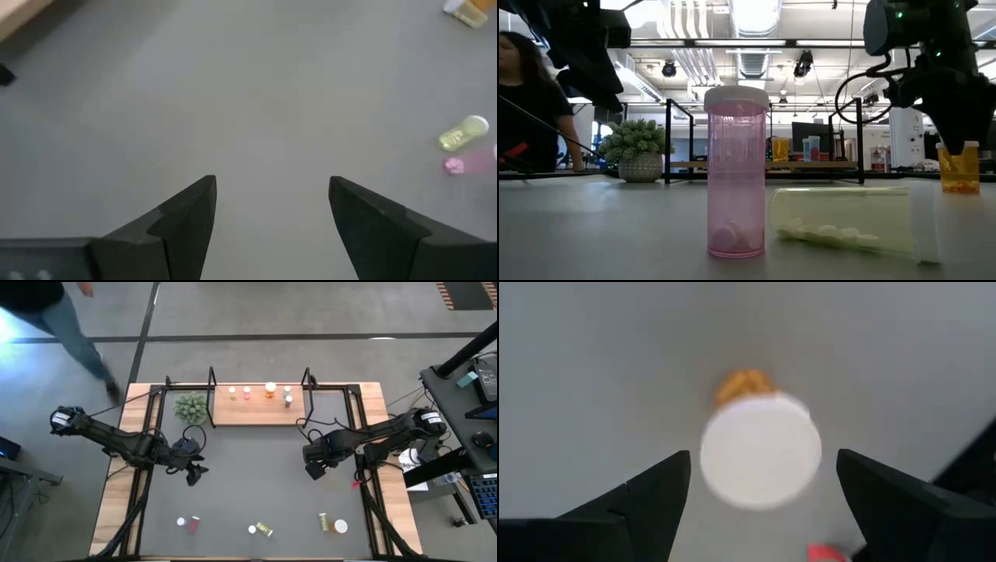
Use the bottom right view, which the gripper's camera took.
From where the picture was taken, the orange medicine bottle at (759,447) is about 10 cm away.
